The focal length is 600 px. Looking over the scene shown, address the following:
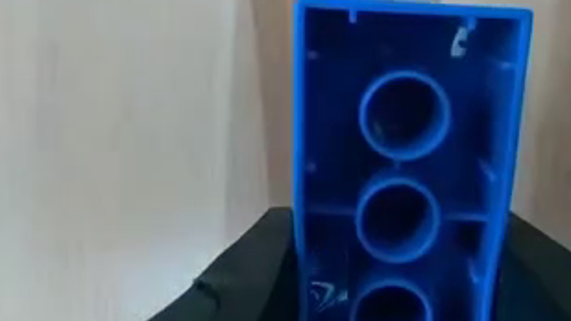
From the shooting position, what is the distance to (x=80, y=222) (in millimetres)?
142

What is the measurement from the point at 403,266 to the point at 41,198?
0.090 metres

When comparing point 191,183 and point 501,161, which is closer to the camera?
point 501,161

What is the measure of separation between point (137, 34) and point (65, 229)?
0.158ft

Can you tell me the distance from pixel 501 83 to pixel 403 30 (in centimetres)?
1.6

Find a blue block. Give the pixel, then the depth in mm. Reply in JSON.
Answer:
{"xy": [403, 203], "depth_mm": 91}

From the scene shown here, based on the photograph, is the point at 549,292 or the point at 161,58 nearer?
the point at 549,292

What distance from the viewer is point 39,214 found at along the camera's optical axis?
0.466ft

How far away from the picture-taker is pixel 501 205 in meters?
0.081

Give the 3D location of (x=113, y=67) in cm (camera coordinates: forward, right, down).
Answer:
(13.6, -3.8, -2.1)

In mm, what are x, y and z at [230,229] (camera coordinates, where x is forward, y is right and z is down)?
(141, -13, 16)

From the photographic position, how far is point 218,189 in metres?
0.140

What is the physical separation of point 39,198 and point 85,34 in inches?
1.54

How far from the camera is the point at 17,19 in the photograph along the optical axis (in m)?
0.135

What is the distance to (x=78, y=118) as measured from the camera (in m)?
0.138

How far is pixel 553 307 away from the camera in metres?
0.070

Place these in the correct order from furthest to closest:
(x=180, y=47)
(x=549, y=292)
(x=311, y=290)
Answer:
1. (x=180, y=47)
2. (x=311, y=290)
3. (x=549, y=292)

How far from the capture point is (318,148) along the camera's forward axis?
0.088 metres
